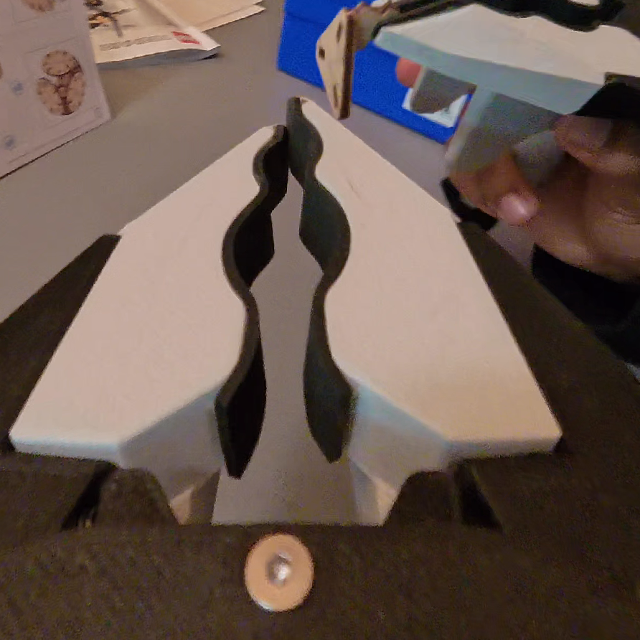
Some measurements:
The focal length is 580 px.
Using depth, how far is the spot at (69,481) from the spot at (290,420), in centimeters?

My estimate is 17.5 cm.

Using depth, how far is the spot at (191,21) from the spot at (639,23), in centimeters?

My estimate is 40.5 cm.

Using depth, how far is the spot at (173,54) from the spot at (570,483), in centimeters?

My estimate is 43.0 cm.

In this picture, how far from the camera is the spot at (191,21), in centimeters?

That's 47.3 cm.

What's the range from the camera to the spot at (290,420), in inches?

The depth is 9.4 in.

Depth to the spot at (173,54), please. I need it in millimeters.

Looks like 408 mm.

